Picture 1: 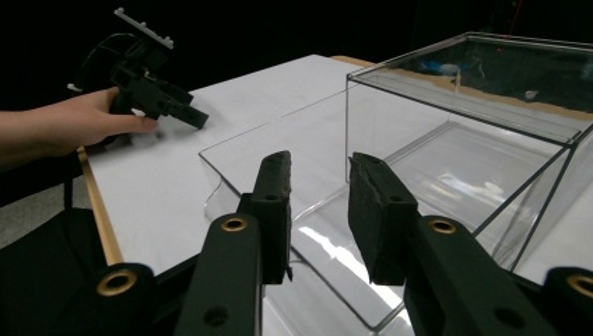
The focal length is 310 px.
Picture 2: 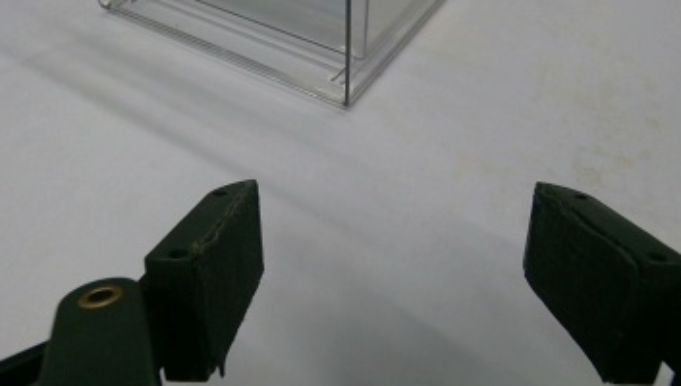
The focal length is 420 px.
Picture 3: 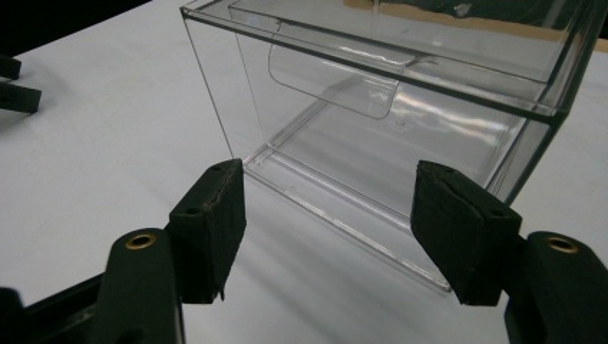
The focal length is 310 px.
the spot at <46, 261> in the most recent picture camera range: 19.3 centimeters
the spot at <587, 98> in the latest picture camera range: 25.1 centimeters
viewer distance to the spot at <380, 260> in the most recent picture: 17.5 centimeters
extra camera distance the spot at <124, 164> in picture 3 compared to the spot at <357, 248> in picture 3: 6.5 centimeters
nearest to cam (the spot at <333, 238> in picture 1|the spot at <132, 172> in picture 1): The spot at <333, 238> in picture 1
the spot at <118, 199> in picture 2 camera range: 16.2 centimeters
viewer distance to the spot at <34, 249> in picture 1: 32.2 centimeters
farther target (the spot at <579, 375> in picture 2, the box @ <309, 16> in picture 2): The box @ <309, 16> in picture 2
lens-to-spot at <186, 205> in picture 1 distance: 30.7 centimeters
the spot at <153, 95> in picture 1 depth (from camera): 38.5 centimeters
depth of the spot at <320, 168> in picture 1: 33.8 centimeters
